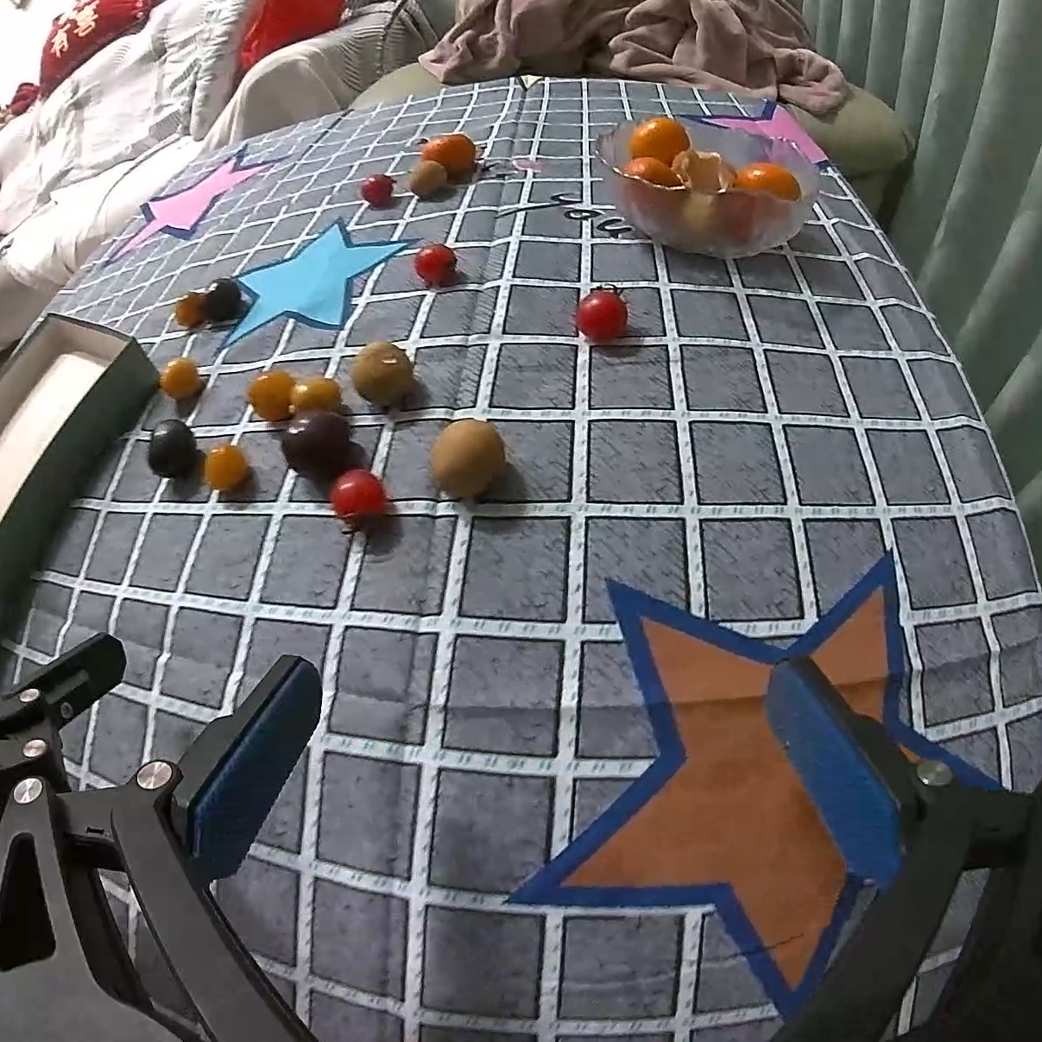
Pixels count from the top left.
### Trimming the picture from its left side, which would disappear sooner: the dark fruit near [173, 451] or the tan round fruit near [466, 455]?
The dark fruit.

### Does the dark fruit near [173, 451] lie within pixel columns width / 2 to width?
No.

